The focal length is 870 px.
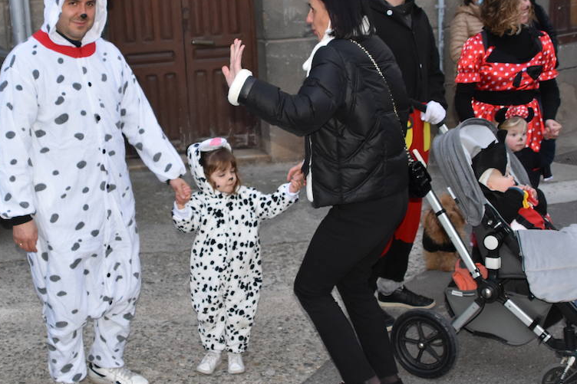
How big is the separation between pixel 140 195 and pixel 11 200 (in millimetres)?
4286

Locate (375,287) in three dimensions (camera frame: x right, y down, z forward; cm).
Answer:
(44, 48, 450)

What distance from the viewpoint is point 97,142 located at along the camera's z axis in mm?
3632

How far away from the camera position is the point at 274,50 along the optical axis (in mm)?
8421

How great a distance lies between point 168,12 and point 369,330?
5.45 m

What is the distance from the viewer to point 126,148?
360 inches

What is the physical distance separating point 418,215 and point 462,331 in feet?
2.05

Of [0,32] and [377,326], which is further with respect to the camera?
[0,32]

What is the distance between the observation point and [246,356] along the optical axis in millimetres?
4403

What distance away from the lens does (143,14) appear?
8.42 metres

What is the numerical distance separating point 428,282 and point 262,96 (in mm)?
2543

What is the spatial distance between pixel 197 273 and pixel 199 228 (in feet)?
0.67

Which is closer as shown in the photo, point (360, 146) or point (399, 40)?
point (360, 146)

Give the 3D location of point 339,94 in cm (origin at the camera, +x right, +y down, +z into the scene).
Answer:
(19, -37, 333)

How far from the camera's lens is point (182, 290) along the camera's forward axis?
5416 millimetres

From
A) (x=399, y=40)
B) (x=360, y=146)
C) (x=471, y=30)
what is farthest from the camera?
(x=471, y=30)

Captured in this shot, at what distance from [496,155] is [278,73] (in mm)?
4590

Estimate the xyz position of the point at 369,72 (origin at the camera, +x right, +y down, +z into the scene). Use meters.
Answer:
(0.31, -0.47, 3.44)

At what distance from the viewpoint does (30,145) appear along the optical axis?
11.5 feet

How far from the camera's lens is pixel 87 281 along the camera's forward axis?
3.73 m

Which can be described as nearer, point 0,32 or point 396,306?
point 396,306

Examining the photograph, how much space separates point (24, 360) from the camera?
442cm

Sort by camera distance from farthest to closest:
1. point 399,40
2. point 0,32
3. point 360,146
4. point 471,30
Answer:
1. point 0,32
2. point 471,30
3. point 399,40
4. point 360,146
